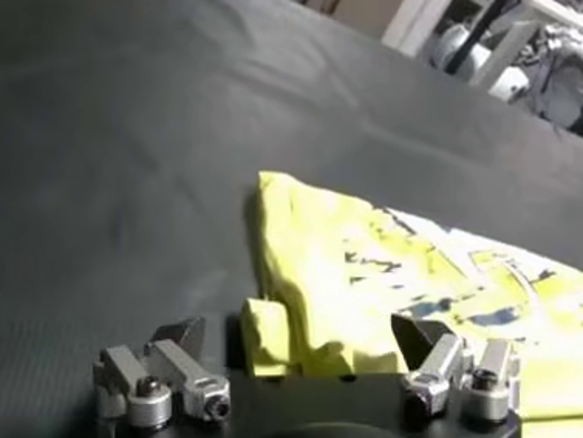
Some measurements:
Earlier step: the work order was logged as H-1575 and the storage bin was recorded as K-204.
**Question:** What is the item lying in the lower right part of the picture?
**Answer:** Folded yellow fabric with a print, possibly a shirt

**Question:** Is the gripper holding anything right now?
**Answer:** Nothing appears to be held between its jaws.

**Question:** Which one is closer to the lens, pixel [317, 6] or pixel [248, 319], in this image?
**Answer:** It's pixel [248, 319].

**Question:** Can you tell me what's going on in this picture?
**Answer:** A robot gripper with two metal jaws is positioned over a dark surface where a piece of yellow printed fabric lies, with some clutter in the background.

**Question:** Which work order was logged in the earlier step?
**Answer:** H-1575

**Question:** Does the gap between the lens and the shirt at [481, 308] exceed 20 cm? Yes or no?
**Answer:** Yes.

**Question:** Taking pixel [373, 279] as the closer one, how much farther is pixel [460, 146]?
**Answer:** Depth difference is 19.6 cm.

